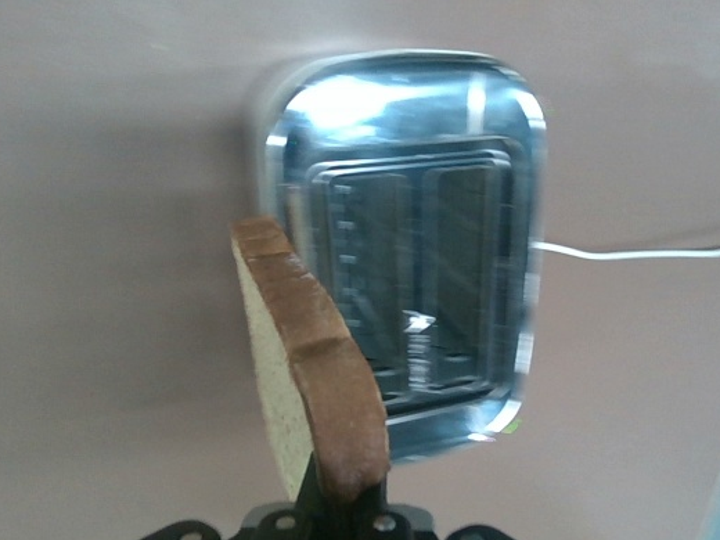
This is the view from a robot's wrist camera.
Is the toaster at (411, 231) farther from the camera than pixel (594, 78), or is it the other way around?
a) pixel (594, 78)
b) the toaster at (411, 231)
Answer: a
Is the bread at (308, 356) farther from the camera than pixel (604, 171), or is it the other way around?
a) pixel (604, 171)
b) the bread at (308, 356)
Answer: a
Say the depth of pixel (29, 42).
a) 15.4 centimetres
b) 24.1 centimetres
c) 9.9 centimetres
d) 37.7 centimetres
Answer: d
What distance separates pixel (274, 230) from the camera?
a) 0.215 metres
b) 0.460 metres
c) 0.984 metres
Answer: a
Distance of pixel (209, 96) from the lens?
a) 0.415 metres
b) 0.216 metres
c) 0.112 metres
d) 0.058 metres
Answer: a
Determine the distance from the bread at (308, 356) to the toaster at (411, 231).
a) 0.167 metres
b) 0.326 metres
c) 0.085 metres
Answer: a
